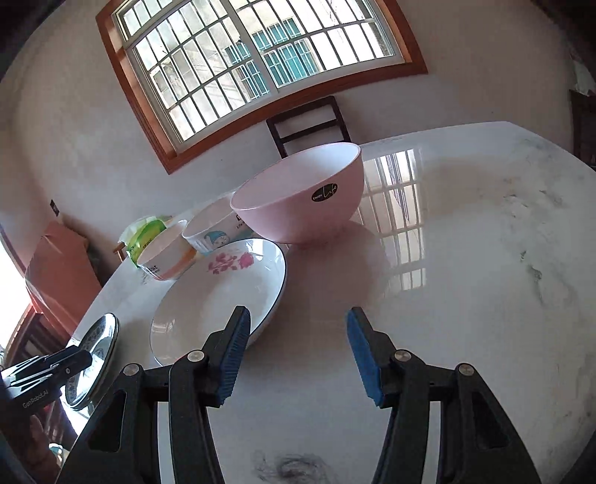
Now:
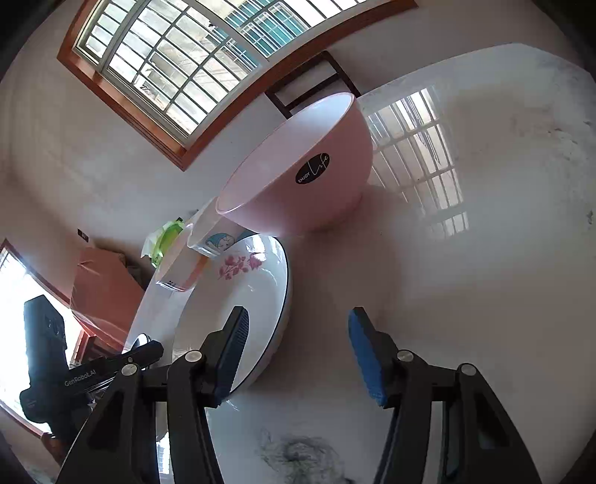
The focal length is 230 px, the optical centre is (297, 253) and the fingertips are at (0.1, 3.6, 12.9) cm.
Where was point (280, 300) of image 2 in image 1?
[270, 300]
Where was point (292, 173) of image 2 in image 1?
[310, 191]
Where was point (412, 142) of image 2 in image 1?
[387, 196]
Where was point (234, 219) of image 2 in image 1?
[245, 219]
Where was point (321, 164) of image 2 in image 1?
[331, 191]
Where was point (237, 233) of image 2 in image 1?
[233, 234]
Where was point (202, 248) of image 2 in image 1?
[198, 241]
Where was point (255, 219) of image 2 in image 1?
[263, 223]
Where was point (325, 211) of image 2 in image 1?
[320, 228]
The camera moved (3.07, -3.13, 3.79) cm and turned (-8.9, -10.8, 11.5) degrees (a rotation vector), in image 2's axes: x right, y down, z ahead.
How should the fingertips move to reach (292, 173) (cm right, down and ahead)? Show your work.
Same point in image 1: (310, 191)
Lens distortion: small
Corrected for the turn = (310, 191) rotated by (8.9, 10.8, -11.5) degrees = (339, 143)
Parallax in x = 339 - 292 = 47 px
Pixels from centre = 339 - 297 = 42 px
Depth = (focal length * move right - pixels from centre * move ahead) / parallax = (230 * 3.07 - 42 * 3.79) / 47 = (706.1 - 159.18) / 47 = 546.92 / 47 = 11.6 cm
Right of the camera: about -0.3 cm
Down from the camera: about -4.2 cm
Offset = (right, down, depth) - fingertips = (-0.3, -4.2, 11.6) - (0.1, 3.6, 12.9) = (-0.4, -7.8, -1.3) cm
Is that point where the fingertips would close? no
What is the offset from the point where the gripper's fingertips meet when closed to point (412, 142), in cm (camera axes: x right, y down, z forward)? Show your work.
Same point in image 1: (387, 196)
Lens distortion: too large to triangulate
Estimated depth: about 19.1 cm
Right of the camera: about 11.6 cm
Down from the camera: about -11.2 cm
Offset = (right, down, depth) - fingertips = (11.6, -11.2, 19.1) - (0.1, 3.6, 12.9) = (11.5, -14.8, 6.2) cm
Is that point where the fingertips would close? no
